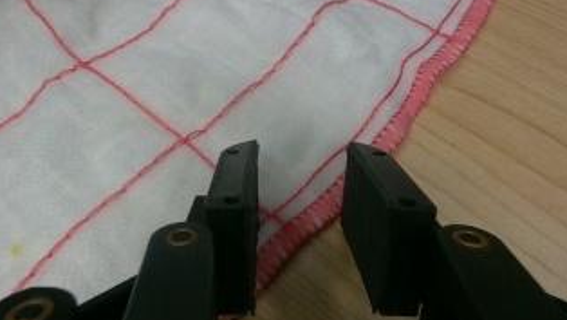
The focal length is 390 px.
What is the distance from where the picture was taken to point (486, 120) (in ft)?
0.437

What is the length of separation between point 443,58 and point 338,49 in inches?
1.48

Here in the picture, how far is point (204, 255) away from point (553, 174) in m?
0.116

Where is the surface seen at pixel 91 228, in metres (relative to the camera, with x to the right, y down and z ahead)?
(-0.055, 0.020, 0.110)

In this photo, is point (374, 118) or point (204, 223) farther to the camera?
point (374, 118)

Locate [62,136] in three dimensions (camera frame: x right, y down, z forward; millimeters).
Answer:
(-71, -8, 122)

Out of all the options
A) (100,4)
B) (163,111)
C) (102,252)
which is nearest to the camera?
(102,252)

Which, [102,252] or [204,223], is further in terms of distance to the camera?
[102,252]

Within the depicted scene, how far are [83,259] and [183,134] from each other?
4.7 centimetres

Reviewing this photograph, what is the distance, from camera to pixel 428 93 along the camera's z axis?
0.137m

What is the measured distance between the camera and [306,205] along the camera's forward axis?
4.57 inches

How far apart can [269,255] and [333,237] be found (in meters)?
0.019

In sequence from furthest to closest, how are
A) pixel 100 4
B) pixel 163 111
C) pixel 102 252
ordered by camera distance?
pixel 100 4 → pixel 163 111 → pixel 102 252

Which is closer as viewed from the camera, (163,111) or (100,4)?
(163,111)

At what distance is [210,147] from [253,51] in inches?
1.63

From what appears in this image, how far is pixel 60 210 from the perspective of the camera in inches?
4.40

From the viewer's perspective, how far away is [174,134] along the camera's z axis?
4.90 inches

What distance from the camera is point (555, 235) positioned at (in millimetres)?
116

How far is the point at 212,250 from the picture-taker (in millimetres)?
63

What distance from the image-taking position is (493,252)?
2.57 inches

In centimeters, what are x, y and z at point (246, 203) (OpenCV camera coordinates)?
(-0.7, 0.8, 7.1)

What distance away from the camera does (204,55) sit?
0.140 m

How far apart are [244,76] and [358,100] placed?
0.040 meters
